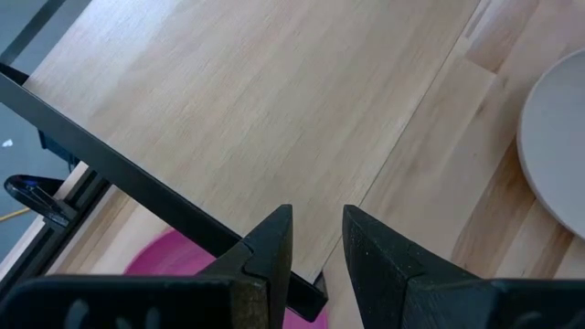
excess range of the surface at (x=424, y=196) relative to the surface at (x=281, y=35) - 12.4 cm
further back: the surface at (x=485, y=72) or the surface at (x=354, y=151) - the surface at (x=485, y=72)
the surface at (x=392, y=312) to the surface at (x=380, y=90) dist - 11.8 cm
